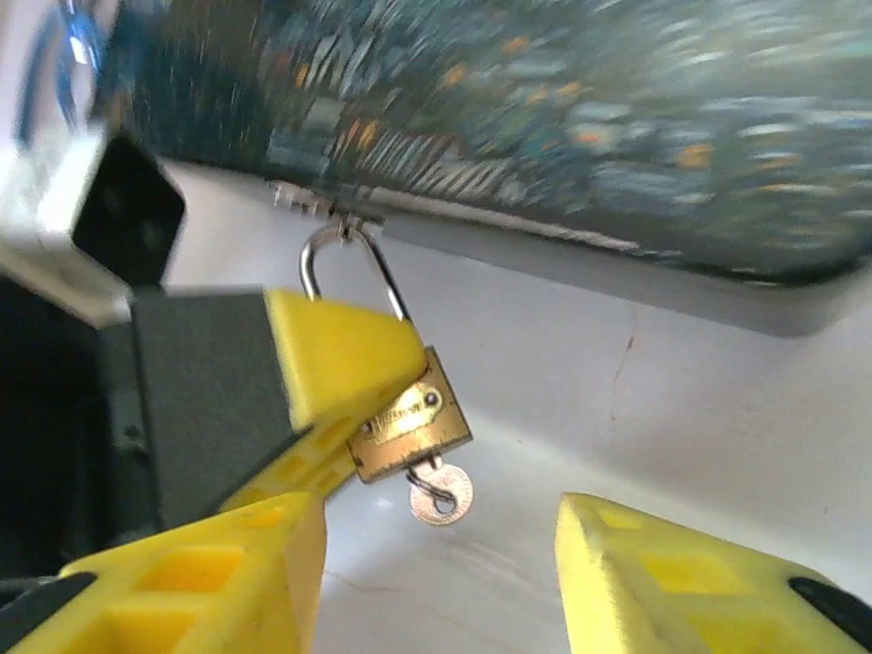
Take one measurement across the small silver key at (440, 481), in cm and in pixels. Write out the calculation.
Real size ≈ 1.8 cm
Edge pixels: (437, 455), (445, 524)
Apparent size = √((445 − 437)² + (524 − 455)²) = 69 px
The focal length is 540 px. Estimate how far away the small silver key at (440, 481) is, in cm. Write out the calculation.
Depth = focal length × real size ÷ apparent size = 540 × 1.8 ÷ 69 = 14.1 cm
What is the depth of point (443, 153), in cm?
10.5
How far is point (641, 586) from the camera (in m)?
0.063
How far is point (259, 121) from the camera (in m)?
0.140
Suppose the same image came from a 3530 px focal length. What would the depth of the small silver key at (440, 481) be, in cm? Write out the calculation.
Depth = focal length × real size ÷ apparent size = 3530 × 1.8 ÷ 69 = 92.1 cm
